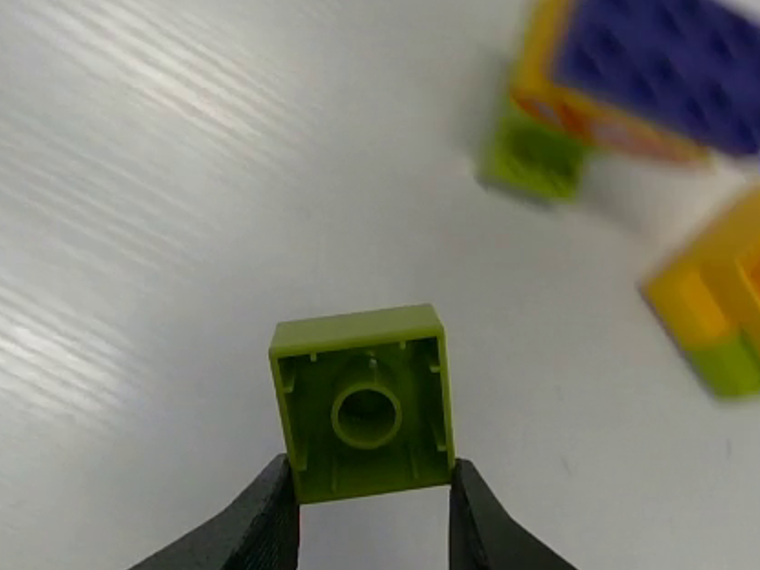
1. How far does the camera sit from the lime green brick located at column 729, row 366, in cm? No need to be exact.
About 28 cm from the camera.
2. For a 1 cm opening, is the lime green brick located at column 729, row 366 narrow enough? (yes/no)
No
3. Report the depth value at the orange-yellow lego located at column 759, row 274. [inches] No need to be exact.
Its depth is about 10 in.
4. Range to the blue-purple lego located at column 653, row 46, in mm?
That's 166 mm.
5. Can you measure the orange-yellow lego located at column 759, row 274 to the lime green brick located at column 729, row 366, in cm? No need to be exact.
Straight line: 4 cm.
